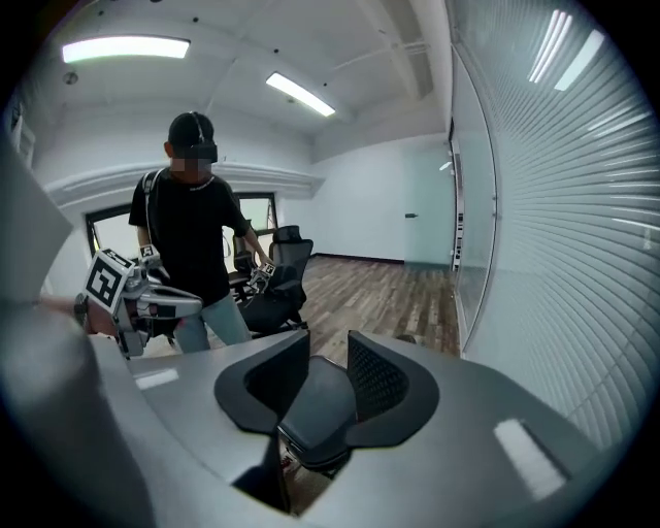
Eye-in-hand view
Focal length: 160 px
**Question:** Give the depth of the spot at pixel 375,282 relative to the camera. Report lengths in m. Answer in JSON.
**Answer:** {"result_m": 2.241}

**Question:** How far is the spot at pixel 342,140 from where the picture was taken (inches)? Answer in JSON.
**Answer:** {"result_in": 103.9}

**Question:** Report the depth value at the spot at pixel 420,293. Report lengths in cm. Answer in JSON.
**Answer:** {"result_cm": 181.3}

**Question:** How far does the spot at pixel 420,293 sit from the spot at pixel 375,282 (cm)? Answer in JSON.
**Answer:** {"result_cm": 65.2}

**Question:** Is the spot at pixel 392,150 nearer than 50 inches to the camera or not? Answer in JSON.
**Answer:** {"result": false}

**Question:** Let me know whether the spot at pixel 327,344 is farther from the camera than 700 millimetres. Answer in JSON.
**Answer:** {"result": true}

